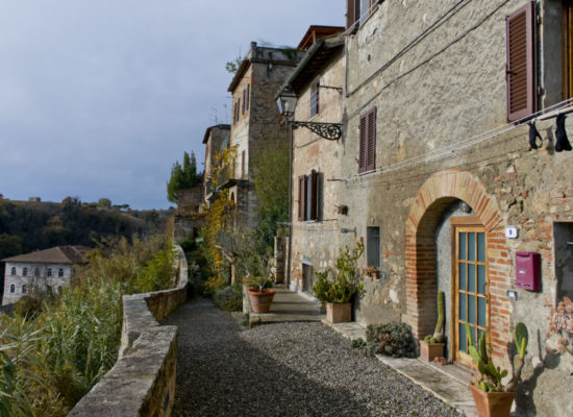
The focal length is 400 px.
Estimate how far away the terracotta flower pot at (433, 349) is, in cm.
539.1
